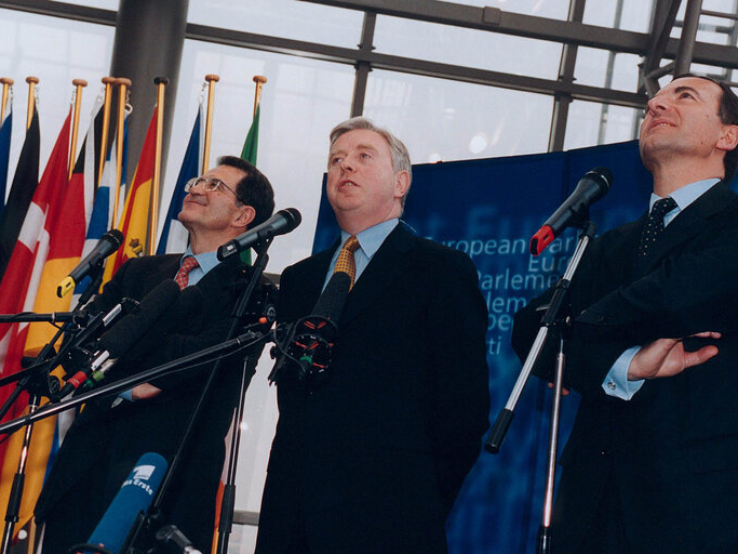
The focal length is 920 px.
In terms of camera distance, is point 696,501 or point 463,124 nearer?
point 696,501

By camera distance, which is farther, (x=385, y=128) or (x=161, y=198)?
(x=161, y=198)

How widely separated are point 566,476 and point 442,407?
42cm

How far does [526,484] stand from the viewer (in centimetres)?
338

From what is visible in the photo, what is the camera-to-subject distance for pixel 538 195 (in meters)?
3.61

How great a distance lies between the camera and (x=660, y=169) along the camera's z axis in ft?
7.48

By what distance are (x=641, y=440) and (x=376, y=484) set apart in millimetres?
663

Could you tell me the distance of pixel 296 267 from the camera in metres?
2.74

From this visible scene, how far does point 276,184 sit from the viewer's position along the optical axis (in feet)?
22.5

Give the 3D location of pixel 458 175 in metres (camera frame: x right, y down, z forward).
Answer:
(0.37, -0.42, 3.83)

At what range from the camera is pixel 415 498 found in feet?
7.37

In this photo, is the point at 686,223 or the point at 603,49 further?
the point at 603,49

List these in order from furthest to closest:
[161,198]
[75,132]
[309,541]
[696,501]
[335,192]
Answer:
[161,198], [75,132], [335,192], [309,541], [696,501]

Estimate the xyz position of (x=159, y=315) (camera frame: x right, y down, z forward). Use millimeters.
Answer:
(-529, 97, 2335)

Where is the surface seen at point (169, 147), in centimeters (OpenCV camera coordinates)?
(-145, -94, 672)

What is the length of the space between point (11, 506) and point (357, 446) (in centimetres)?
117

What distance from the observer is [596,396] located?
2.02 meters

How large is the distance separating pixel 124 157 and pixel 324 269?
9.96 ft

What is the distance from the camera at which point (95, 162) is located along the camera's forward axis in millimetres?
5257

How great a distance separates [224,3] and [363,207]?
4906 mm

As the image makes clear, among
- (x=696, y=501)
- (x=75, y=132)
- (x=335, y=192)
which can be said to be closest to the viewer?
(x=696, y=501)

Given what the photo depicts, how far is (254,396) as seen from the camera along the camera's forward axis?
6.57 meters

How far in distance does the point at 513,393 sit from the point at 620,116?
5.88 m
